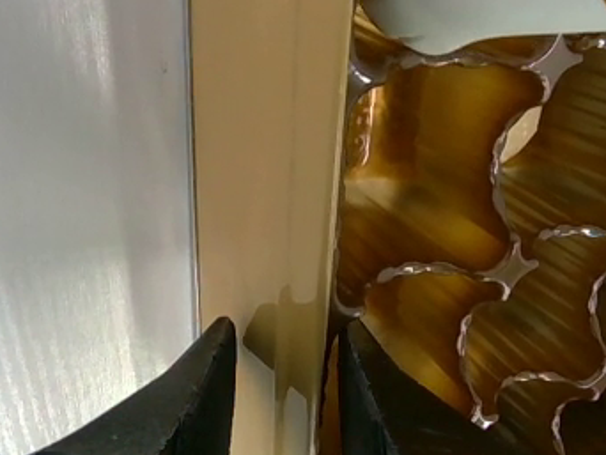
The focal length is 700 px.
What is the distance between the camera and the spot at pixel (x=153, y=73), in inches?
5.6 inches.

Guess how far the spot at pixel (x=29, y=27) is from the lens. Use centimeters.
12.6 centimeters.

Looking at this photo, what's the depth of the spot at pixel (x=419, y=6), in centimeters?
10.9 centimeters.

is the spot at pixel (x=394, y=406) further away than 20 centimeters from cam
No.

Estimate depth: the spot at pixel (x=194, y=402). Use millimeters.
96 millimeters.

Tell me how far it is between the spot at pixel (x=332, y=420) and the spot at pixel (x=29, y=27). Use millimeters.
95 millimeters.

